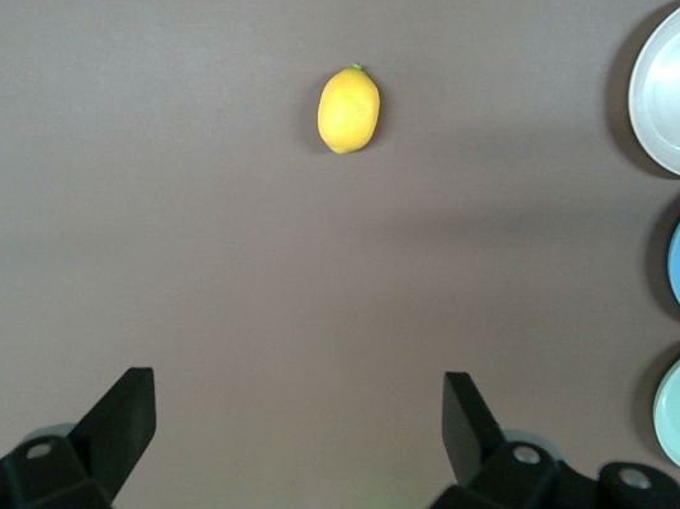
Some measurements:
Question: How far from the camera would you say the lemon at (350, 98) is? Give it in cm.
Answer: Its depth is about 49.2 cm.

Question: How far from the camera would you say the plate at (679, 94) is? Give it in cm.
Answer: Its depth is about 52.6 cm.

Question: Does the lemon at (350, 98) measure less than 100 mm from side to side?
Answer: yes

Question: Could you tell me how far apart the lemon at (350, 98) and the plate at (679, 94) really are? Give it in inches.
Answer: 14.1 in

